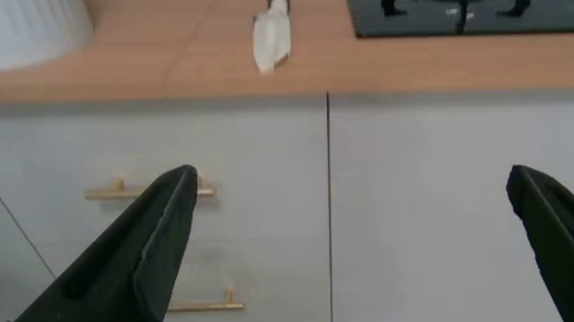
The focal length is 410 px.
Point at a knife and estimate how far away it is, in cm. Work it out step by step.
Location: (273, 32)
Edge pixels: (254, 27), (290, 27)
Span in the image = 290 - 254 = 36 px
Physical span ~ 4.0 cm
Depth = focal length * physical span / span in the image = 410 * 4.0 / 36 = 45.6 cm
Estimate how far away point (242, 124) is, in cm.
39.7
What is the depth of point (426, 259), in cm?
56.6
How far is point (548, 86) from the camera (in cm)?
37.0
